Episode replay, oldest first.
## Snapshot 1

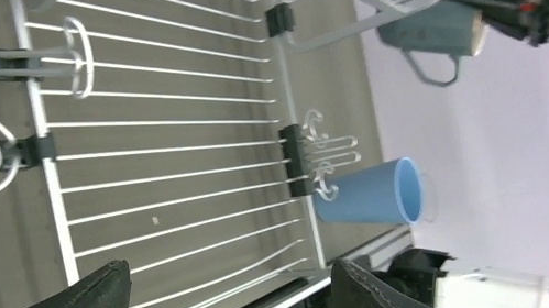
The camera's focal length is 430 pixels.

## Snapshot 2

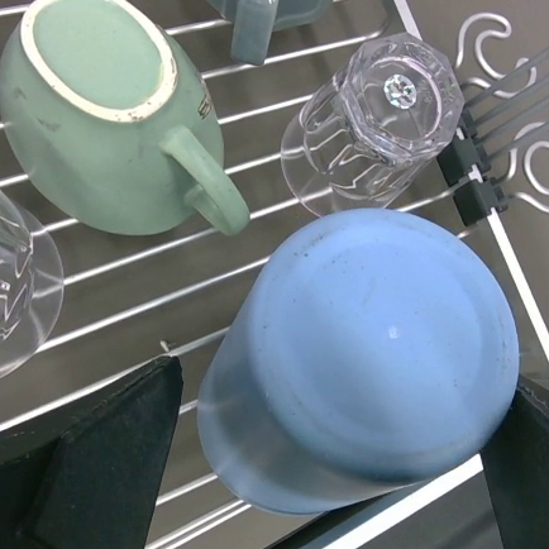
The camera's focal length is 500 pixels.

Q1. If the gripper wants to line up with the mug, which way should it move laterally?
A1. left

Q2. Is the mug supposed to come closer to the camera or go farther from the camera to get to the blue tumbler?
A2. closer

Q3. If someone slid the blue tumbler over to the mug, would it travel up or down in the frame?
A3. up

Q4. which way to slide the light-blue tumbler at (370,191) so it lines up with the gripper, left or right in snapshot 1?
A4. left

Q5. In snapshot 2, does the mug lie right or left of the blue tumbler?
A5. left

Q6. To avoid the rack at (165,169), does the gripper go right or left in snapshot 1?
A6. right

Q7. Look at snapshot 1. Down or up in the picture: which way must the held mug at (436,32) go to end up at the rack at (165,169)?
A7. down

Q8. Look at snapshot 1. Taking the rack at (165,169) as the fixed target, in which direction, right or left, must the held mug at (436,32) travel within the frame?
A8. left

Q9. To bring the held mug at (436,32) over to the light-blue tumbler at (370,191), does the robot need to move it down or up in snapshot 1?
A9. down

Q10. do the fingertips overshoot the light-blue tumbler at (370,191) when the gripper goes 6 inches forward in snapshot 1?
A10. no

